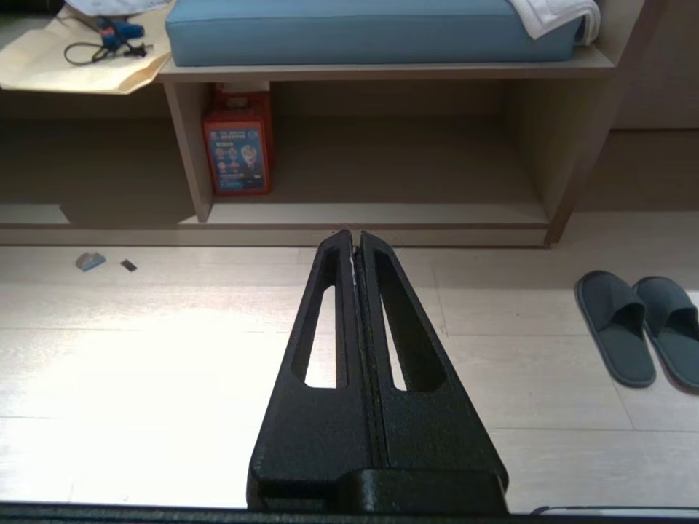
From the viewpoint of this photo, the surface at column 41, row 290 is 99.2 centimetres away.
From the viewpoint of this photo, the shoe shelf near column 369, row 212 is 110.2 centimetres away.
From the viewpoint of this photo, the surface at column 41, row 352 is 88.3 centimetres away.
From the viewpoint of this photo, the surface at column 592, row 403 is 86.1 centimetres away.
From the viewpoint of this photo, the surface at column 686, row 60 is 135.9 centimetres away.
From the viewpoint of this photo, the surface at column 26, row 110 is 135.7 centimetres away.
